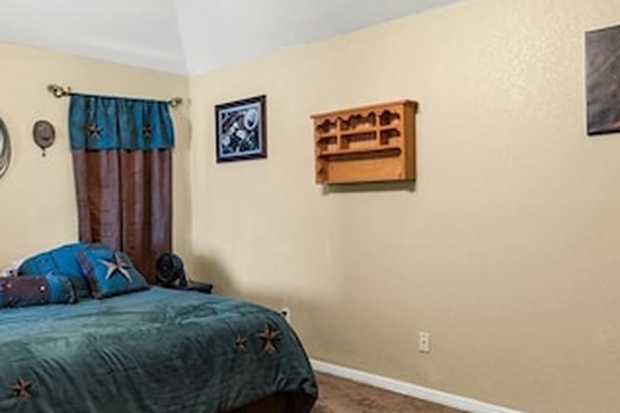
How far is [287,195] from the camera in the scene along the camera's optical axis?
172 inches

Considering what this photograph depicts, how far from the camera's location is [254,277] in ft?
15.2

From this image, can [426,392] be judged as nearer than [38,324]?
No

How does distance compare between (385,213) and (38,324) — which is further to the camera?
(385,213)

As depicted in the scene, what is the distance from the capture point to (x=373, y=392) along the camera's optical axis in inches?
149

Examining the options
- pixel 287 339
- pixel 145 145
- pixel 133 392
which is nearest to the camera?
pixel 133 392

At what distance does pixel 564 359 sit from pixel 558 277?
0.42m

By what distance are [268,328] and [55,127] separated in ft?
7.80

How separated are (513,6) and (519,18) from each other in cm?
8

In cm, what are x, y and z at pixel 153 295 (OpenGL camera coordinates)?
(-100, -56, -358)

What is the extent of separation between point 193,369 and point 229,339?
241mm

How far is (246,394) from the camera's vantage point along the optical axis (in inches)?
111

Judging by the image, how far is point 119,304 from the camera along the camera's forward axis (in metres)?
3.23

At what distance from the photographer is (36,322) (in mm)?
2693

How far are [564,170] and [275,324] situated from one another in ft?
5.49

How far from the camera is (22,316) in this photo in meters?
2.90

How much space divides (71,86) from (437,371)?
3281mm

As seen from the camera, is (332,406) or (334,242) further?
(334,242)

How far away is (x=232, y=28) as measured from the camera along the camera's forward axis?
4288mm

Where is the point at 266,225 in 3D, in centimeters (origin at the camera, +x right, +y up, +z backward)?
(-36, -15, -452)

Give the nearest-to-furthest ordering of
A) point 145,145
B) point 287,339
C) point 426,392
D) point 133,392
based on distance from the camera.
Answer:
point 133,392 → point 287,339 → point 426,392 → point 145,145

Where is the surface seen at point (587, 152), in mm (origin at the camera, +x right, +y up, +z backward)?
(1355, 263, -3075)

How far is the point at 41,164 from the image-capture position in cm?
409
